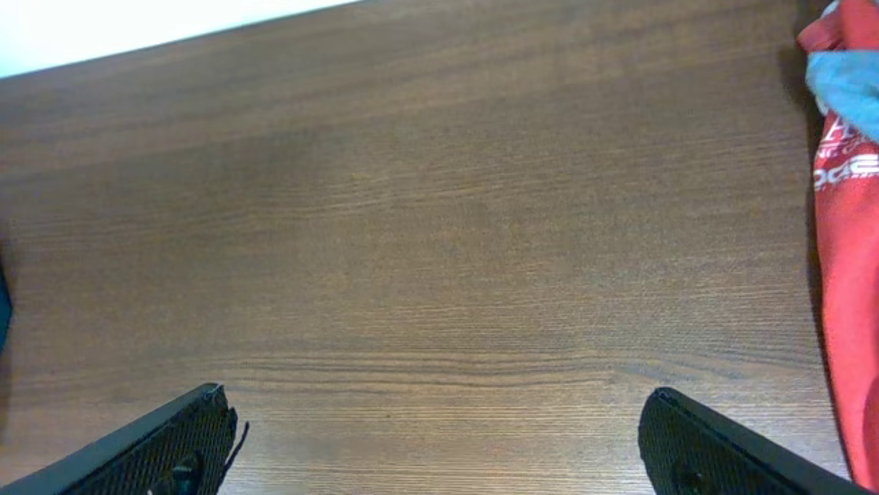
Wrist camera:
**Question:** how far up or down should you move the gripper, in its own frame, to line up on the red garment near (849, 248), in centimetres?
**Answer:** Down: 7 centimetres.

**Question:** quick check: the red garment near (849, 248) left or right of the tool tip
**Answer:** Right.

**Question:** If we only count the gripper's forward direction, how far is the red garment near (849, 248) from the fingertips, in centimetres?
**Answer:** 23 centimetres.

